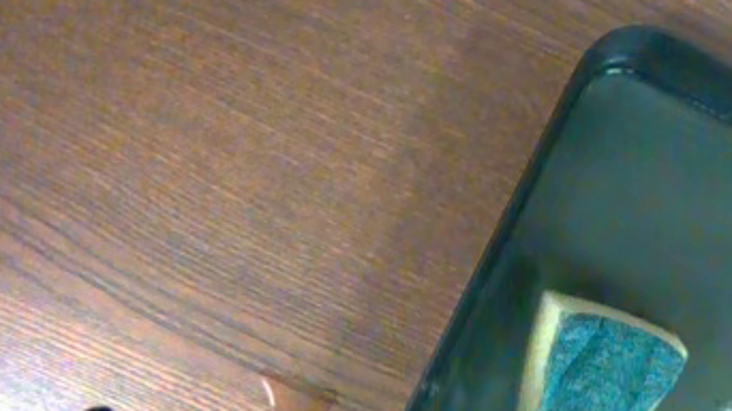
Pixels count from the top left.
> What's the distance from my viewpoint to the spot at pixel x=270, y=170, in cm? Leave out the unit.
29.1
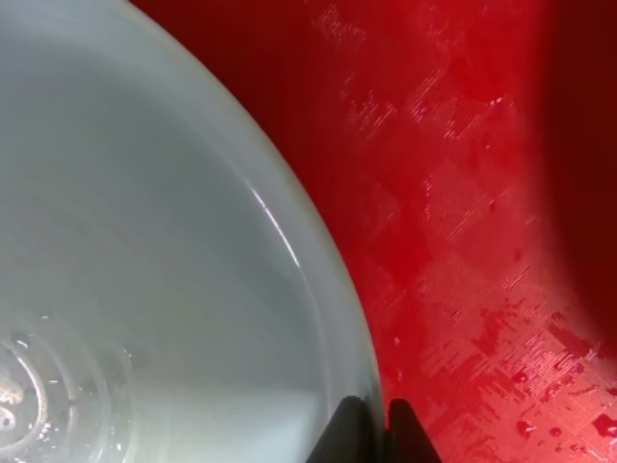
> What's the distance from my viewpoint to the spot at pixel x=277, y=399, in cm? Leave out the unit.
11.4
